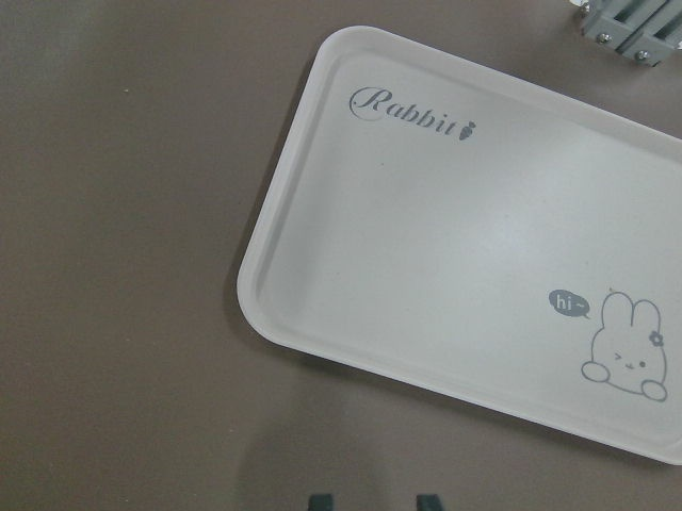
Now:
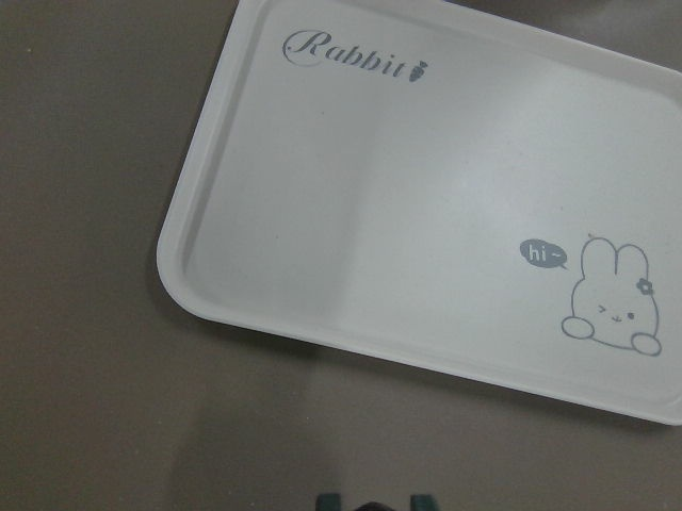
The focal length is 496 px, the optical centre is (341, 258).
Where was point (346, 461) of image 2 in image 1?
[389, 476]
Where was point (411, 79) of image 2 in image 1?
[461, 137]
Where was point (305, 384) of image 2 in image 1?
[356, 406]
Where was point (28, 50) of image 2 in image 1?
[127, 90]
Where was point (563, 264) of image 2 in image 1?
[585, 314]
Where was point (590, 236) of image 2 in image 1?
[611, 290]
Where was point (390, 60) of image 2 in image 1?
[443, 119]
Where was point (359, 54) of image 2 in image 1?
[416, 112]
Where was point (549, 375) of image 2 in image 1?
[568, 412]
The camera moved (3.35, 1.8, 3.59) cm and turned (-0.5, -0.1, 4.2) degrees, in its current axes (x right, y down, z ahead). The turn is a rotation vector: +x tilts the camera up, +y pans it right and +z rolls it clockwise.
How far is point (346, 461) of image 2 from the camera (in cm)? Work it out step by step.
Match in image 1: (389, 476)
Lens distortion: small
Without the rotation = (389, 476) rotated by (0.5, 0.1, -4.2) degrees = (405, 467)
Shift in x = 405 - 346 = 59 px
Pixels from centre = 405 - 341 = 64 px
Depth = (focal length * move right - pixels from centre * move ahead) / shift = (496 * 3.35 - 64 * 3.59) / 59 = (1661.6 - 229.76) / 59 = 1431.84 / 59 = 24.3 cm
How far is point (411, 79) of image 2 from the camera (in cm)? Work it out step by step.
Match in image 1: (461, 137)
Lens distortion: small
Without the rotation = (461, 137) rotated by (0.5, 0.1, -4.2) degrees = (453, 124)
Shift in y = 124 - 79 = 45 px
Pixels from centre = 124 - 258 = -134 px
Depth = (focal length * move down - pixels from centre * move ahead) / shift = (496 * 1.8 - (-134) * 3.59) / 45 = (892.8 - (-481.06)) / 45 = 1373.86 / 45 = 30.5 cm
